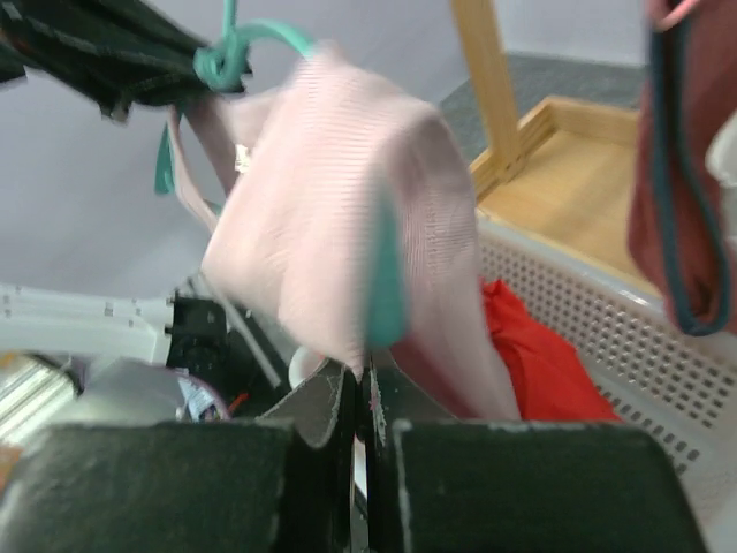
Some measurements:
Checking: how far is the spot at pixel column 620, row 307 from my camera right now?
a. 181 millimetres
b. 372 millimetres
b
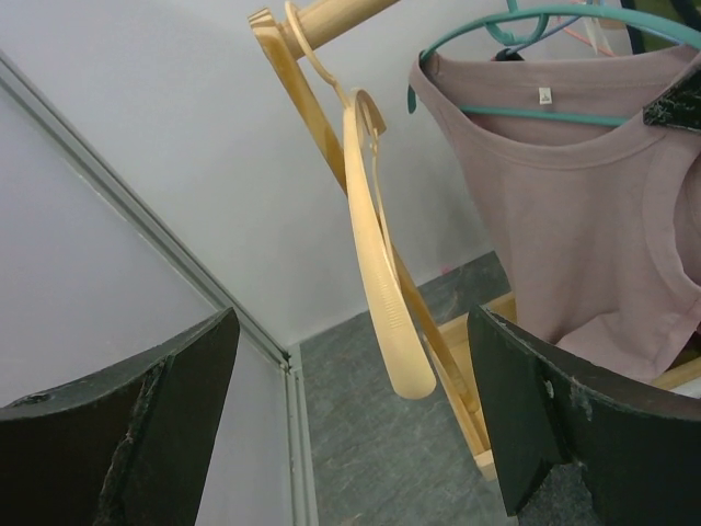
Checking: how far is the spot at pixel column 256, row 196 from my camera right now?
a. 346 millimetres
b. 723 millimetres
b
